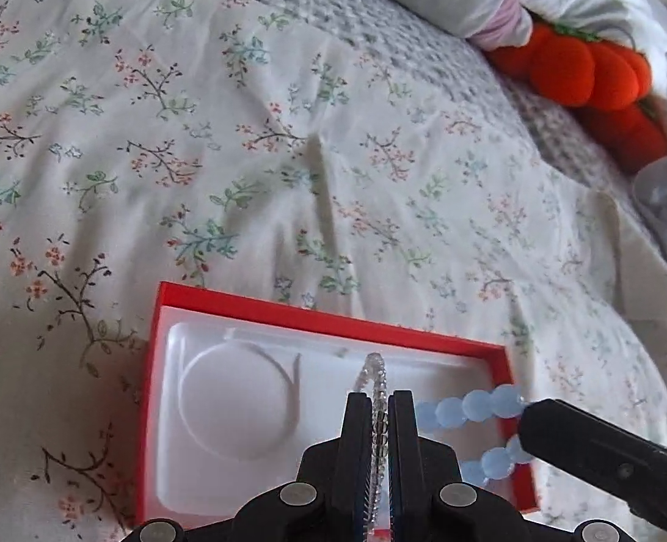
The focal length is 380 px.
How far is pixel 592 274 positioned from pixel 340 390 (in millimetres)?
428

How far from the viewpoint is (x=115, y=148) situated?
0.26 m

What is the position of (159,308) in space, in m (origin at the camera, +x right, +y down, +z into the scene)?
(-0.069, 0.014, 0.166)

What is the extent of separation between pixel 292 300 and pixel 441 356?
92 millimetres

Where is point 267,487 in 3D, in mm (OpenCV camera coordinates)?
(-28, 87, 164)

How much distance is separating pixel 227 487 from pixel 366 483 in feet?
0.31

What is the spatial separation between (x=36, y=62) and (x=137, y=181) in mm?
160

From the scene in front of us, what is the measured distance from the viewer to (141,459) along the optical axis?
0.438 feet

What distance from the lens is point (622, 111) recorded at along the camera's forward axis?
689 millimetres

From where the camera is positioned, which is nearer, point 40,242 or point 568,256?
point 40,242

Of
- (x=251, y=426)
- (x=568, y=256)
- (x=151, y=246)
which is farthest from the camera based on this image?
(x=568, y=256)

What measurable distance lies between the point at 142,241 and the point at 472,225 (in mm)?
332

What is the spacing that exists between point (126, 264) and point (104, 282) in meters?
0.02

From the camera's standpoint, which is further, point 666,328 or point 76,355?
point 666,328

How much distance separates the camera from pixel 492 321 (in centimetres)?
35.3

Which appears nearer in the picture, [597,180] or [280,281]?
[280,281]

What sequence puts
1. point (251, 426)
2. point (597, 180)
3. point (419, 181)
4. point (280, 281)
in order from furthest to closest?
point (597, 180) → point (419, 181) → point (280, 281) → point (251, 426)

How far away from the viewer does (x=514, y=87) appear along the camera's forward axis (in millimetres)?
677

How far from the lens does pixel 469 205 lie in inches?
18.06

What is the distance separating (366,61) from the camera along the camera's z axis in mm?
406

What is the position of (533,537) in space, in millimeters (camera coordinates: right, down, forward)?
(36, 50, 66)

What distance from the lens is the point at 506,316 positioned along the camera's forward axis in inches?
14.34

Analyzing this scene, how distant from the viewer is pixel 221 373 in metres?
0.18
